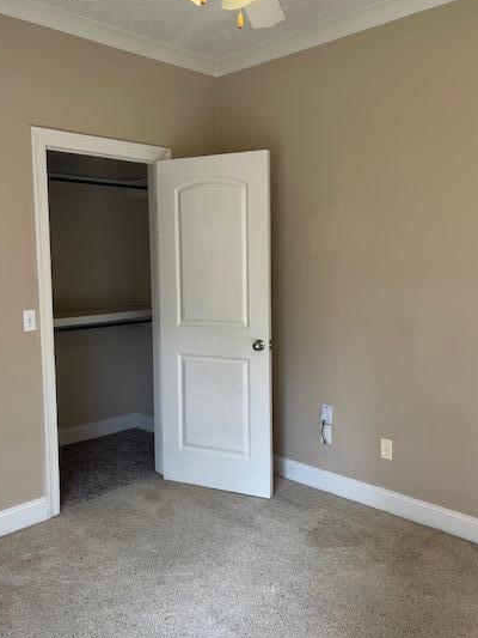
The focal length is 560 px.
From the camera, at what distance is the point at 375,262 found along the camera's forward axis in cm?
302

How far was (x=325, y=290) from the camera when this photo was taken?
128 inches

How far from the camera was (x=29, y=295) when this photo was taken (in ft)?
9.50

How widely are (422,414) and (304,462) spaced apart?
0.88 meters

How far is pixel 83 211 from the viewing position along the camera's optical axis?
172 inches

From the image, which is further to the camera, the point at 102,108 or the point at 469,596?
the point at 102,108

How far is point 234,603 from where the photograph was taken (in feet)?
7.57

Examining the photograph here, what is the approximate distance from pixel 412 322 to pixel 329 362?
22.9 inches

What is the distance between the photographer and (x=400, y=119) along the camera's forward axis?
2.85 meters

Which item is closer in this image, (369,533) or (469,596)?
(469,596)

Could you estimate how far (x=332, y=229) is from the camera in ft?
10.5

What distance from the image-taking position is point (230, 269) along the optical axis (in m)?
3.23

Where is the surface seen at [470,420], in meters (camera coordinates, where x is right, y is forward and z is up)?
(1.12, 2.74, -0.49)

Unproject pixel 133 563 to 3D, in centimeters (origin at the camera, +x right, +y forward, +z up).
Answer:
(-49, 262, -112)

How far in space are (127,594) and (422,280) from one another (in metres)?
1.99

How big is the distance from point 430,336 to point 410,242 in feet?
1.61

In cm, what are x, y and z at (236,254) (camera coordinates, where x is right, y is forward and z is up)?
(-2, 320, 37)

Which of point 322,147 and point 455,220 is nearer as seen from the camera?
point 455,220

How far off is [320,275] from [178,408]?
119cm

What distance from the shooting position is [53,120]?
290 cm

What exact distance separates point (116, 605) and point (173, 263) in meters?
1.84
